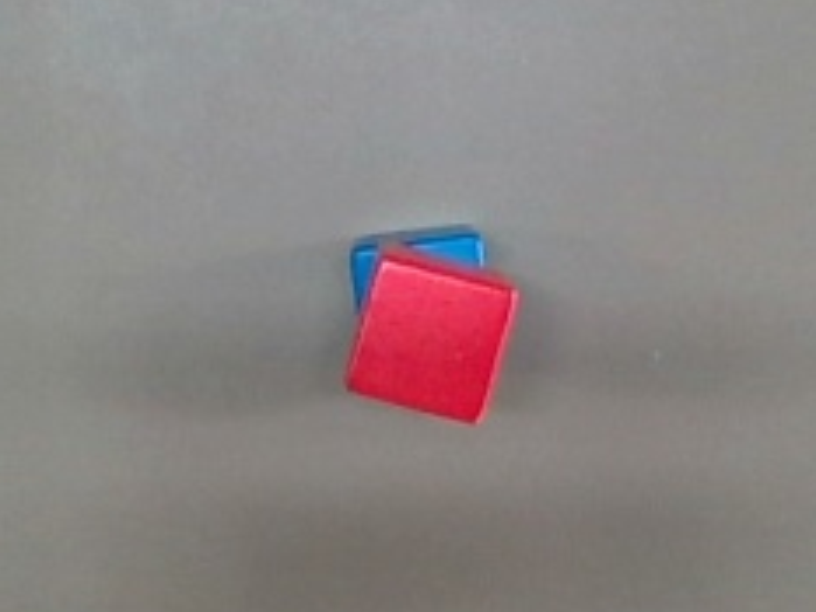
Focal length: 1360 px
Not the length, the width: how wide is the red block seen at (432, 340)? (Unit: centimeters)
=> 5 cm.
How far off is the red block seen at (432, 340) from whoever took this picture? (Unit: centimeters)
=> 46 cm.
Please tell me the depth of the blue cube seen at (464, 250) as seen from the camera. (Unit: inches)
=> 20 in.
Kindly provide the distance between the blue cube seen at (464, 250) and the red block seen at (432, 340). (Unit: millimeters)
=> 55 mm.
